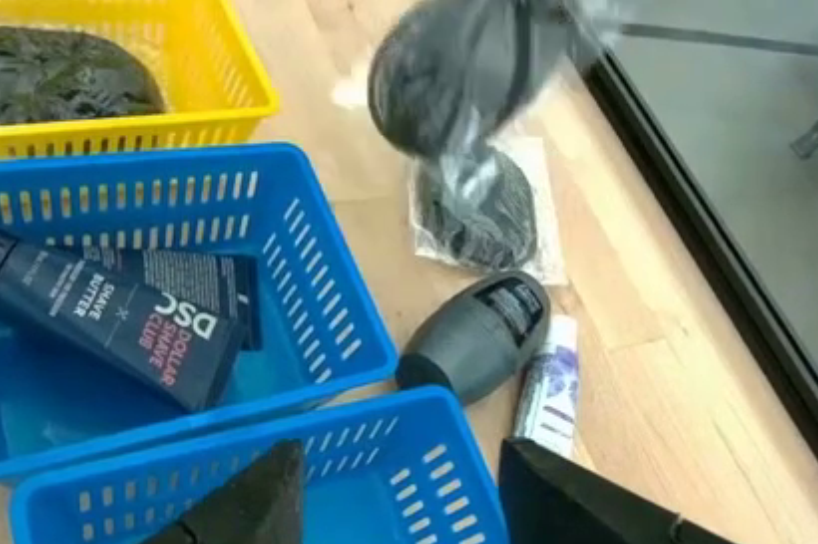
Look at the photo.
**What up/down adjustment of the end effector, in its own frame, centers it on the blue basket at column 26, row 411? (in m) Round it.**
Down by 0.05m.

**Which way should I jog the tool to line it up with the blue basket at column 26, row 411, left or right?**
Left.

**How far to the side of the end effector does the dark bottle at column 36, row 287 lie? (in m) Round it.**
Left by 0.11m.

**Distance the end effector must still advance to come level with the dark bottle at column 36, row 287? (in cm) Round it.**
~11cm.

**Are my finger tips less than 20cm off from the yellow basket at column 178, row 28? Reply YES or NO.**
NO.

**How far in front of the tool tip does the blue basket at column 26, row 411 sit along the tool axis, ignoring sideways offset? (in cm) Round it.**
~12cm.

